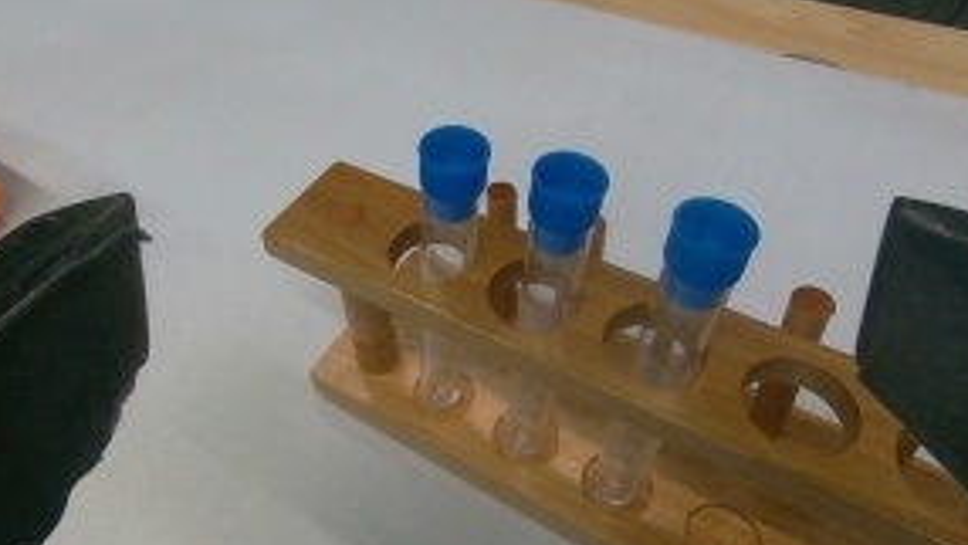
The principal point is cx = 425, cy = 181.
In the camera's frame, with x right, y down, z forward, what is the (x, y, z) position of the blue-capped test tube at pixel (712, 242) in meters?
0.054, 0.011, 0.139
